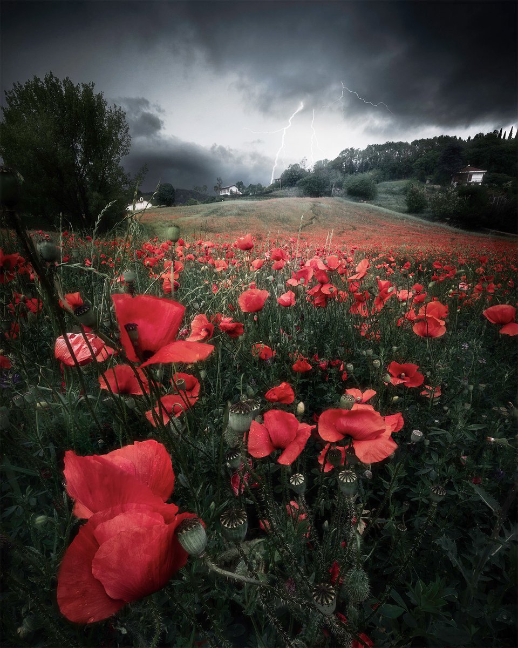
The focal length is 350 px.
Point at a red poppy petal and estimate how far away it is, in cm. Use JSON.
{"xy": [83, 582], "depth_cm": 15.2}
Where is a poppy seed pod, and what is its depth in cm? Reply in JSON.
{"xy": [191, 535], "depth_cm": 16.0}
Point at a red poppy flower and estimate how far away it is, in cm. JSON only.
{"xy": [118, 531], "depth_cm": 14.1}
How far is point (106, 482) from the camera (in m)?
0.155
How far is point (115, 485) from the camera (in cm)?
15.4
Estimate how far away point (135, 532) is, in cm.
14.1
